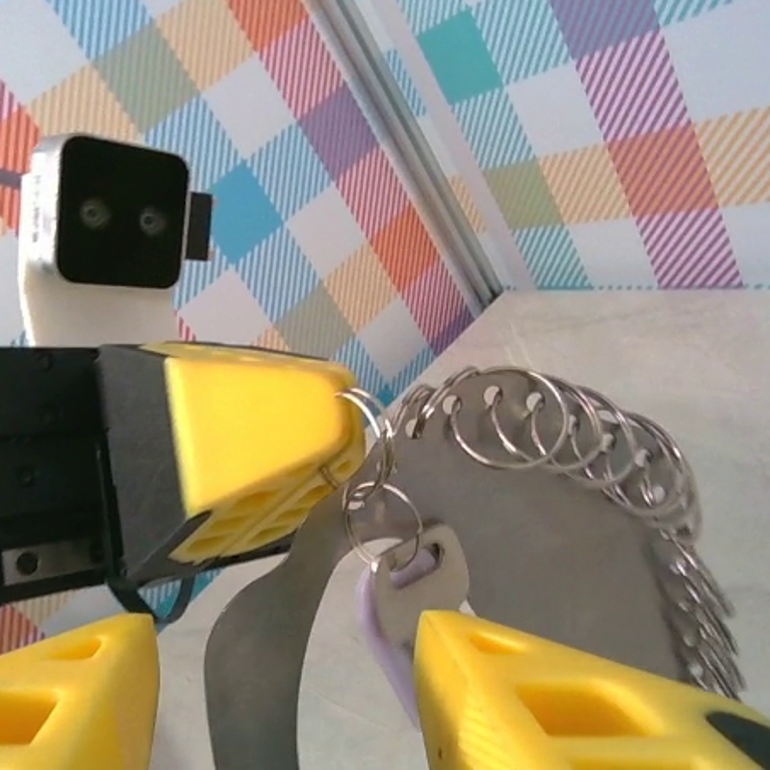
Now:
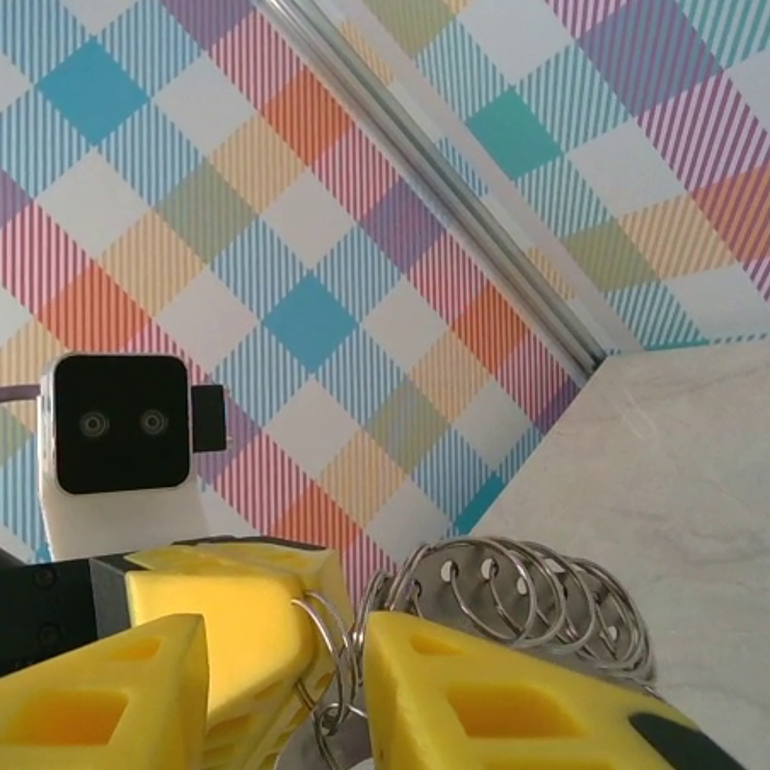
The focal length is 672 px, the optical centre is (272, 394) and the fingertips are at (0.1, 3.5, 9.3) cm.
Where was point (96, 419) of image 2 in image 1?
[96, 209]
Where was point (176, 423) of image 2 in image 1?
[173, 226]
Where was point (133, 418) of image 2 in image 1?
[134, 213]
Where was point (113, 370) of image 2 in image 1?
[119, 159]
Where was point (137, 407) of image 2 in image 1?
[138, 203]
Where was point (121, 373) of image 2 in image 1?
[127, 164]
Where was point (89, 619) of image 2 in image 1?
[92, 407]
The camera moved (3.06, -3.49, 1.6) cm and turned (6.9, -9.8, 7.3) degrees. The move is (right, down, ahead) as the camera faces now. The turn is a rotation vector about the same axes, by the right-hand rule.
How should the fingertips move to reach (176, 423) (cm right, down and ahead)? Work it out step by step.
Same point in image 1: (173, 226)
Lens distortion: small
Without the rotation = (173, 226) rotated by (-6.9, 9.8, -7.3) degrees = (275, 318)
Shift in y = 318 − 423 = -105 px
Pixels from centre = 318 − 394 = -76 px
Depth = (focal length × move down − pixels from centre × move ahead) / shift = (672 × (-3.49) − (-76) × 1.6) / (-105) = (-2345.28 − (-121.6)) / (-105) = -2223.68 / (-105) = 21.2 cm
Right of the camera = (x − centre x) × depth / focal length = (176 − 272) × 21.2 / 672 = -3.0 cm
Down from the camera = (y − centre y) × depth / focal length = (423 − 394) × 21.2 / 672 = 0.9 cm
From the fingertips = (right, down, depth) − fingertips = (-3.0, 0.9, 21.2) − (0.1, 3.5, 9.3) = (-3.1, -2.6, 11.9) cm
Would closing now pinch that exact spot? no
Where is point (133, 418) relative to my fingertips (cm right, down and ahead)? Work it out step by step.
Same point in image 1: (134, 213)
Lens distortion: small
Without the rotation = (134, 213) rotated by (-6.9, 9.8, -7.3) degrees = (237, 311)
Shift in y = 311 − 418 = -107 px
Pixels from centre = 311 − 394 = -83 px
Depth = (focal length × move down − pixels from centre × move ahead) / shift = (672 × (-3.49) − (-83) × 1.6) / (-107) = (-2345.28 − (-132.8)) / (-107) = -2212.48 / (-107) = 20.7 cm
Right of the camera = (x − centre x) × depth / focal length = (133 − 272) × 20.7 / 672 = -4.3 cm
Down from the camera = (y − centre y) × depth / focal length = (418 − 394) × 20.7 / 672 = 0.7 cm
From the fingertips = (right, down, depth) − fingertips = (-4.3, 0.7, 20.7) − (0.1, 3.5, 9.3) = (-4.4, -2.8, 11.4) cm
Would closing now pinch that exact spot? no
